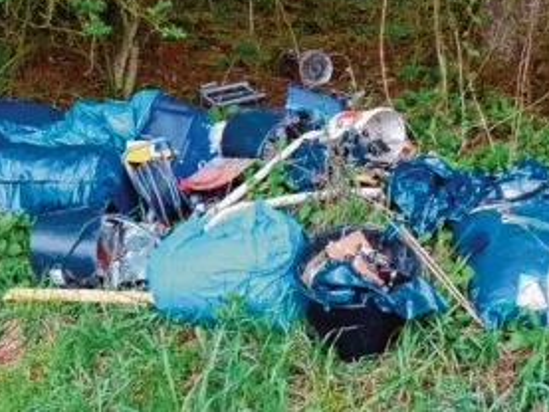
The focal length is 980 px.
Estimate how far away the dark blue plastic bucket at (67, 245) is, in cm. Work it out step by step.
Edges: (67, 209), (67, 285)
Physical span: about 28.8 cm
Apparent span = 285 - 209 = 76 px
Depth = focal length * physical span / apparent span = 980 * 28.8 / 76 = 371.4 cm
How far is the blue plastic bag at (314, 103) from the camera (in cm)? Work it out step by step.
Edges: (284, 94), (344, 109)
Physical span: about 30.2 cm
Apparent span = sqrt((344 - 284)^2 + (109 - 94)^2) = 62 px
Depth = focal length * physical span / apparent span = 980 * 30.2 / 62 = 477.4 cm
